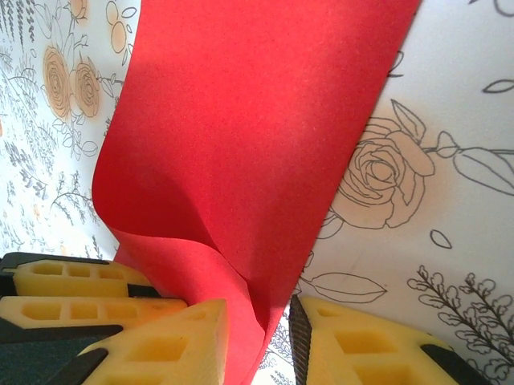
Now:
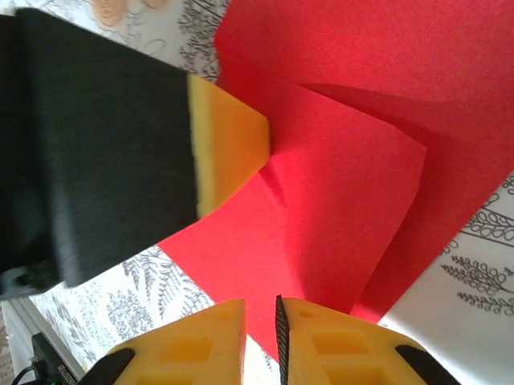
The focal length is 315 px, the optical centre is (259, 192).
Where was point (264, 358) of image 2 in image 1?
out of view
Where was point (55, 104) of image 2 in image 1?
out of view
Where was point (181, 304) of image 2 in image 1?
hidden
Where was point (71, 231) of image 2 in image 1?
out of view
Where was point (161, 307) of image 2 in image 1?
hidden
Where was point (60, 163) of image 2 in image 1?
out of view
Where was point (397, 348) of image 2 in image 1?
on the gripper
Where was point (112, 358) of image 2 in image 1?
on the gripper
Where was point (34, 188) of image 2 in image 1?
out of view
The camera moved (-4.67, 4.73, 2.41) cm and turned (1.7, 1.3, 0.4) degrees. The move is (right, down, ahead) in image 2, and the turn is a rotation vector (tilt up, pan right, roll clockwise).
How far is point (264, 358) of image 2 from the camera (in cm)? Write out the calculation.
Same point in image 1: out of view, so can't triangulate
Depth by eye ≈ 13.5 cm
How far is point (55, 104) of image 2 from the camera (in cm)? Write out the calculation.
Same point in image 1: out of view, so can't triangulate
Depth by eye ≈ 6.0 cm
